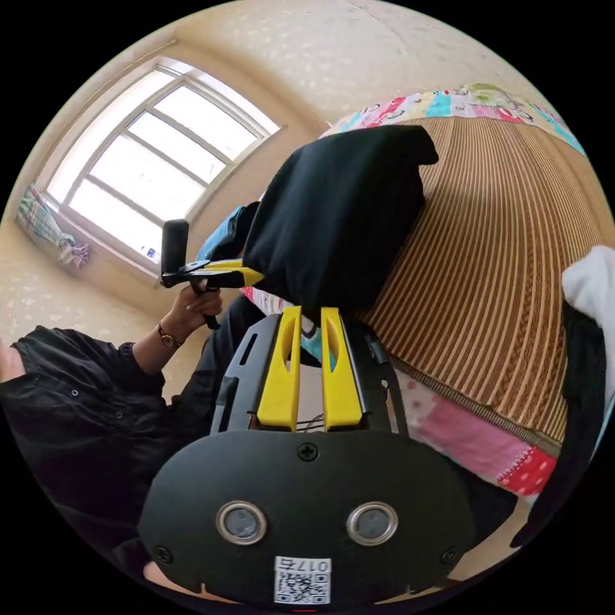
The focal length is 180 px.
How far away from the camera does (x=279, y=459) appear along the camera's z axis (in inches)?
1.73

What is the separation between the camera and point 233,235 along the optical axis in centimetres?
62.0

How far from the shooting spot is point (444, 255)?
0.478 feet

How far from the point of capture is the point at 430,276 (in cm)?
15.0
